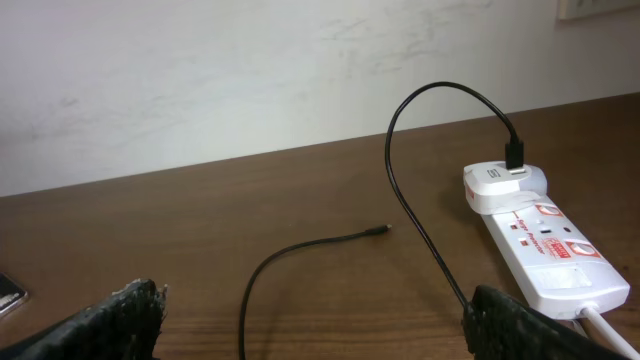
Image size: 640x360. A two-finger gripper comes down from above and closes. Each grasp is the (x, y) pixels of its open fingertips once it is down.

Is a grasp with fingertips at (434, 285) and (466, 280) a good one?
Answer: Yes

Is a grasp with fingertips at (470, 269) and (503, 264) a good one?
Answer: No

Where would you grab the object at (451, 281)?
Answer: [[430, 276], [460, 270]]

